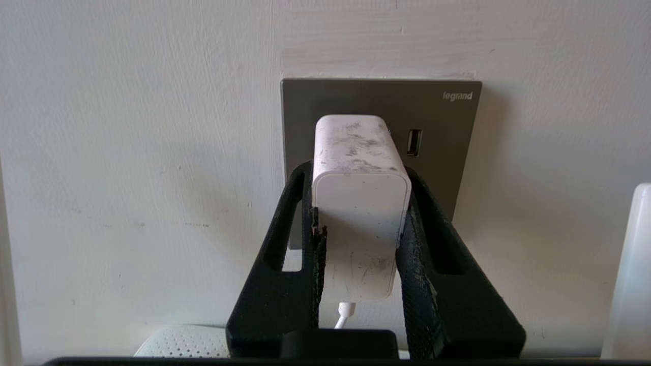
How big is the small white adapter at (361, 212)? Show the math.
Actual size ≈ 7.3 cm
Opposite edges: (361, 115), (361, 301)
Apparent size = 301 - 115 = 186 px
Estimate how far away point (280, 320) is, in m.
0.07
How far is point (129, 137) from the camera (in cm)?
16.5
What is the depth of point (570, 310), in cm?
21.3
